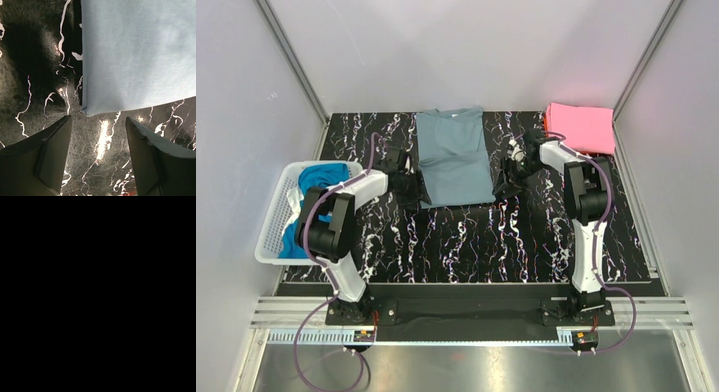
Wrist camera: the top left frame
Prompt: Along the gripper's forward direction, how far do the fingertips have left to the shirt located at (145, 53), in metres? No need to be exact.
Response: 0.04

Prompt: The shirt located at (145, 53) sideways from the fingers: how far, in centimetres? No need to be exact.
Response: right by 4

